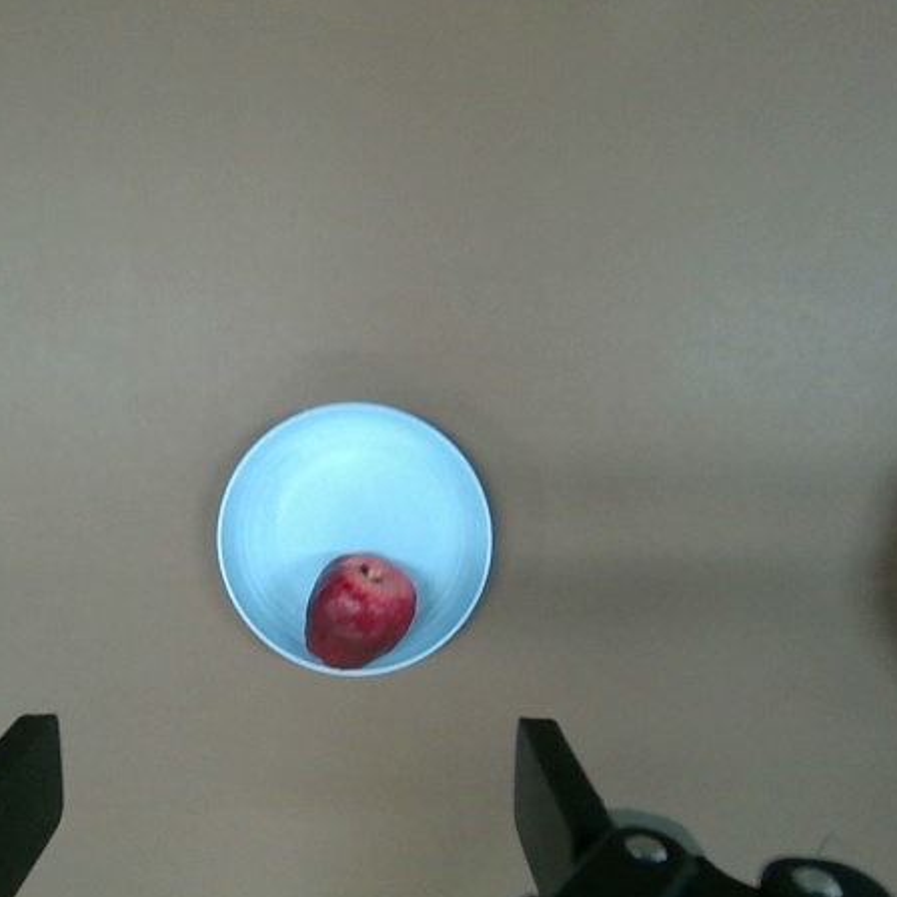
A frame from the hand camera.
Q: How far away does the light blue plate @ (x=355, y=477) sit from the point where this was shot?
A: 57.8 cm.
Q: The light blue plate is the target. How far do I shift sideways and vertically to align?
A: Right 2.3 cm, up 2.1 cm.
Q: my fingertips and the apple @ (x=363, y=597): how far apart?
A: 37.1 cm.
